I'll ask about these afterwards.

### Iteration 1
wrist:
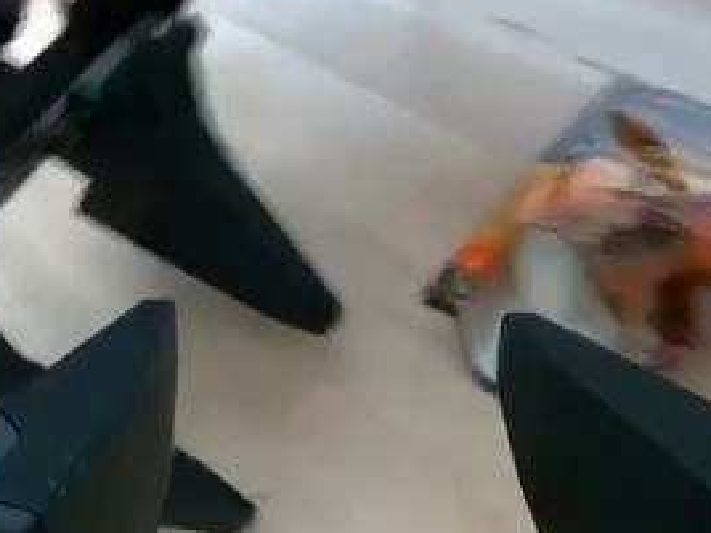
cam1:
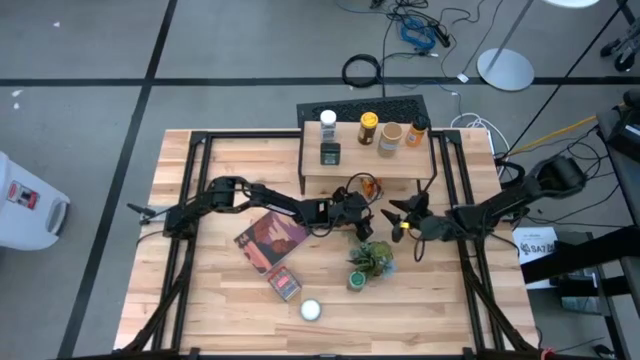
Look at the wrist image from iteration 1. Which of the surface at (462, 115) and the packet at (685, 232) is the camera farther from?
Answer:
The surface at (462, 115) is the more distant one.

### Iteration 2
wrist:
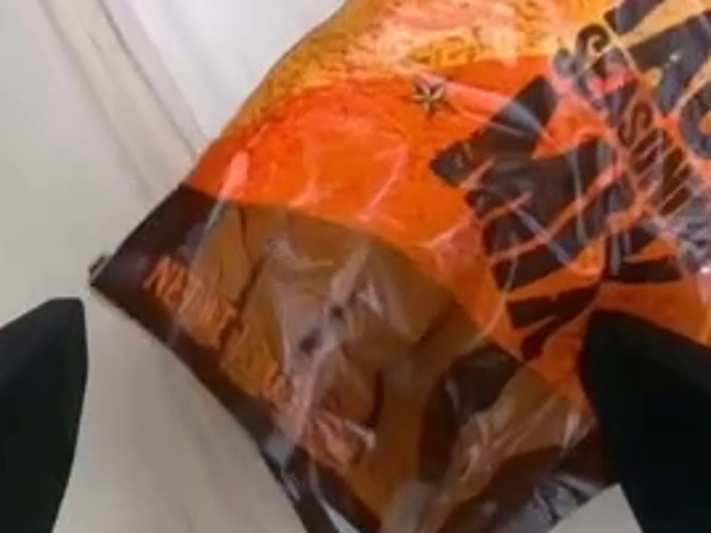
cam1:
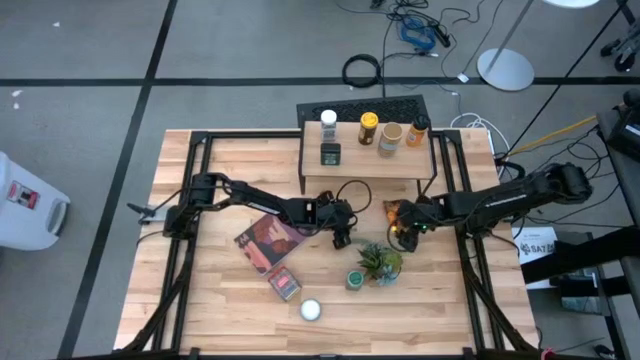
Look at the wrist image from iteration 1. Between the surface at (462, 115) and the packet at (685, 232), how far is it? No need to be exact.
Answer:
roughly 86 mm

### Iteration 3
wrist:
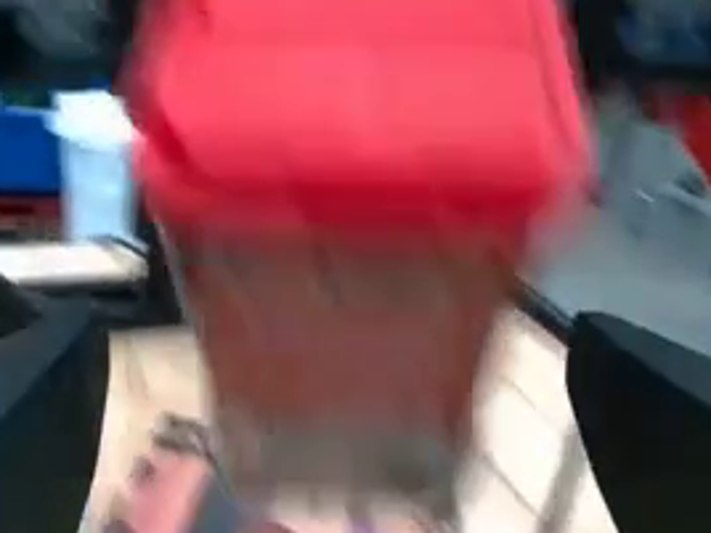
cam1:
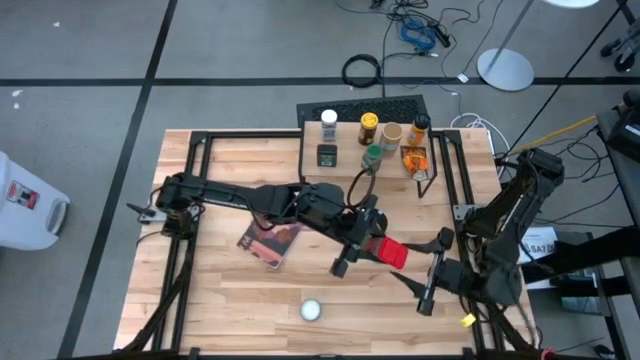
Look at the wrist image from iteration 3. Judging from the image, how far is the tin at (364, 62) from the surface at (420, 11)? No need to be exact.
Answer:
10 mm or so.
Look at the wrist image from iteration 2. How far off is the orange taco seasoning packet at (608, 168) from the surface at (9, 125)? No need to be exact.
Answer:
Just about 85 mm.
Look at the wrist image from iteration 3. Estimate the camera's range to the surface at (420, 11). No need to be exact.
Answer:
Roughly 98 mm from the viewpoint.
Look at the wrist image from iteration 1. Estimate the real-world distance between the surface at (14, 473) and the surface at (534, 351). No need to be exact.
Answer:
Approximately 58 mm.
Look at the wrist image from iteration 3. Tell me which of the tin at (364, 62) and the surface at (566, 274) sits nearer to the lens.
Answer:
I'd say the tin at (364, 62).
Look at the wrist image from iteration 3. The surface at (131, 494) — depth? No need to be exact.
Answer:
Close to 548 mm.
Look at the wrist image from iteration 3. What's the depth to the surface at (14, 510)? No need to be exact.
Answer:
The depth is 74 mm.
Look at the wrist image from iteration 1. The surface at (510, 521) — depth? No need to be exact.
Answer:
Approximately 183 mm.
